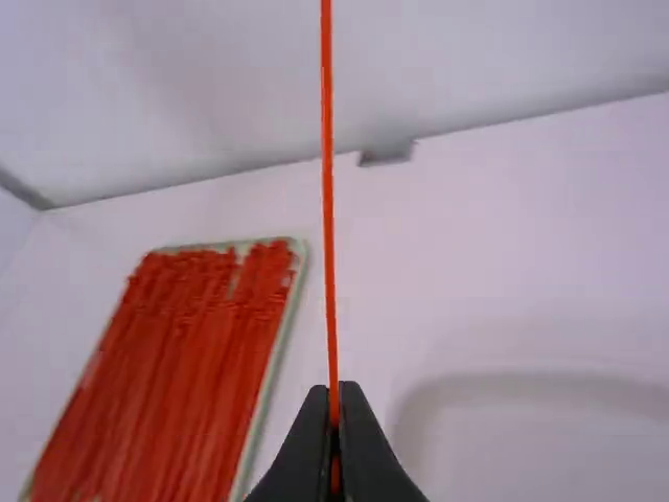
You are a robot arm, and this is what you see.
**Question:** Which has more distance from the camera: the tray at 299,271 or the bowl at 523,419?
**Answer:** the tray

**Question:** what is distance between the point at 416,55 and the point at 545,60
Roughly is fine. Spell it out.
**Answer:** twelve centimetres

**Question:** Please give distance of the bowl at 523,419 from the tray at 299,271. Roughly is fine. Spell it out.
**Answer:** twenty-three centimetres

**Question:** i need the depth for the point at 545,60
Roughly is fine. Spell it out.
**Answer:** thirty-seven centimetres

**Question:** At what distance from the camera does the point at 51,414 appear? Roughly is fine. Spell it out.
**Answer:** forty-seven centimetres

**Question:** camera to the point at 209,317 distance pls
Roughly is fine. Spell it out.
**Answer:** forty-three centimetres

**Question:** Which is the far one, the point at 349,153 or the point at 115,220?
**Answer:** the point at 115,220

**Question:** Where along the depth axis is the point at 130,244, counting from the camera? Roughly is fine. Spell it out.
**Answer:** sixty centimetres

